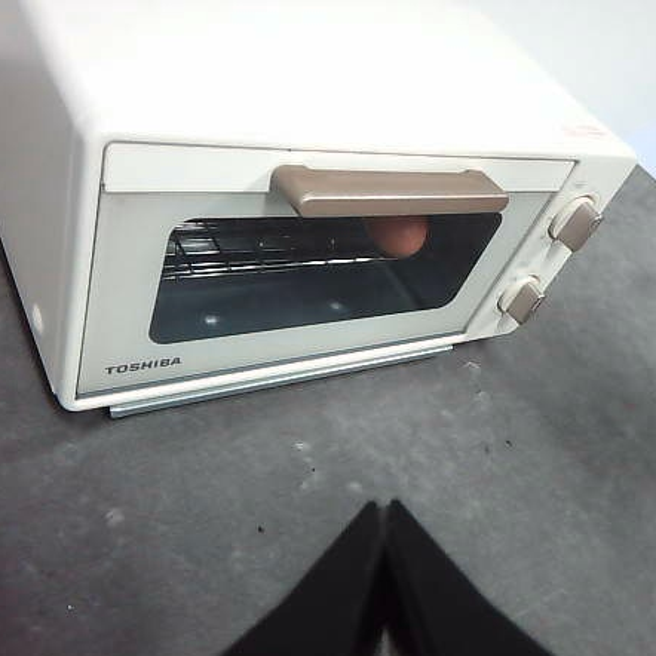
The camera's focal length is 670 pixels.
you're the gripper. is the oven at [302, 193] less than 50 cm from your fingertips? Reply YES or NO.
YES

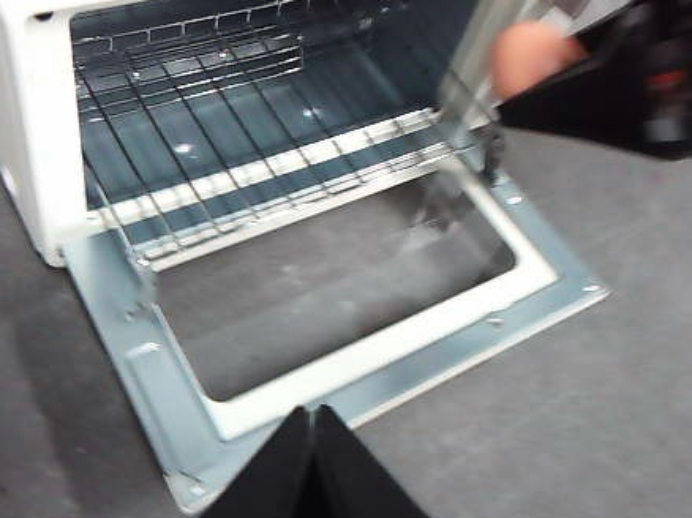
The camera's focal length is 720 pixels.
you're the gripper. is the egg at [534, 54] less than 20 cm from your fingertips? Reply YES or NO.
NO

